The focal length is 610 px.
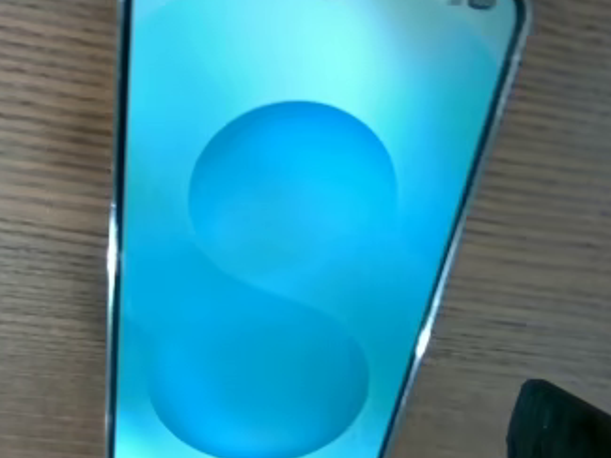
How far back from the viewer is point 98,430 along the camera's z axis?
158mm

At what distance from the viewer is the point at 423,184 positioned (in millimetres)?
120

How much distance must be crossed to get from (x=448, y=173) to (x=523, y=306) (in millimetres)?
51

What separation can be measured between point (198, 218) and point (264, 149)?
0.063 ft

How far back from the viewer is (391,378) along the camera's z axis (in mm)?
144

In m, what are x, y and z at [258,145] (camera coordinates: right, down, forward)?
(-0.009, -0.015, 0.112)

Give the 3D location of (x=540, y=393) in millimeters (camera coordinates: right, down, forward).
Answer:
(34, 24, 96)

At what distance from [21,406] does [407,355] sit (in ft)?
0.318

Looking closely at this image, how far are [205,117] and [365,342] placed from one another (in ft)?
0.203

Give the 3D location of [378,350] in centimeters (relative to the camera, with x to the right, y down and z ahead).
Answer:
(1.5, 2.6, 13.9)

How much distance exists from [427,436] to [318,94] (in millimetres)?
106

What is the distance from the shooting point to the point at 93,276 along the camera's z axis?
13.4 cm

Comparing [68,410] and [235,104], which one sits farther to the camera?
[68,410]

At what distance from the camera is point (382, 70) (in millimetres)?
108

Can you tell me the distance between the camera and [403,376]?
144 millimetres

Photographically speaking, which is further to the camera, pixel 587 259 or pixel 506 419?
pixel 506 419

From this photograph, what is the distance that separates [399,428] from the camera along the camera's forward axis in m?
0.170

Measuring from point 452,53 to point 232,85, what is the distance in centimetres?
3.9

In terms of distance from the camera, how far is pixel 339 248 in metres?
0.124

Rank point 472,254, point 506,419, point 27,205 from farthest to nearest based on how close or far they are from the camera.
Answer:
point 506,419
point 472,254
point 27,205

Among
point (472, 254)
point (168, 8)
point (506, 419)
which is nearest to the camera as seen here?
point (168, 8)

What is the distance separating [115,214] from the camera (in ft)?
0.382
